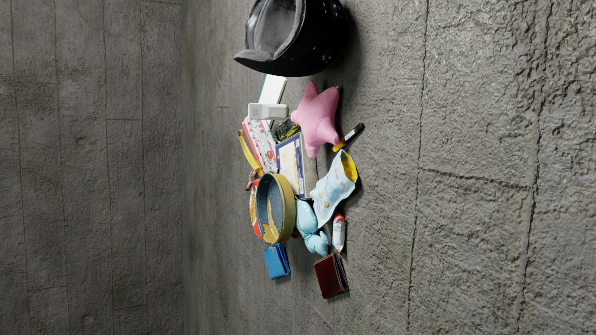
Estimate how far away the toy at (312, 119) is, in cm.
102.9
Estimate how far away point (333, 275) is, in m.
1.043
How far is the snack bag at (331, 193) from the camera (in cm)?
100.9
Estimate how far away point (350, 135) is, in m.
0.957
